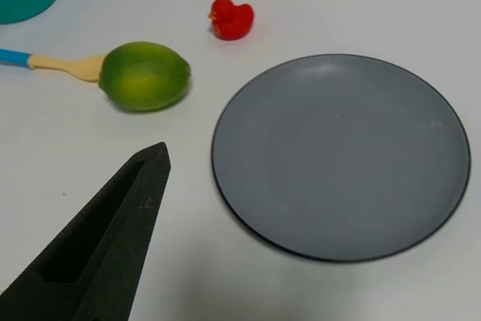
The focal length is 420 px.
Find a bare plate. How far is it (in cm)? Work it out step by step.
Location: (341, 155)
Opposite edges: (212, 158), (469, 158)
Size in pixels = 469 - 212 = 257 px
True size ≈ 22.0 cm
Depth = focal length * true size / size in pixels = 420 * 22.0 / 257 = 36.0 cm
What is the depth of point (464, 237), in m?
0.338
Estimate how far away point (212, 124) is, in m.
0.414
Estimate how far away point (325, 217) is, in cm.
34.3
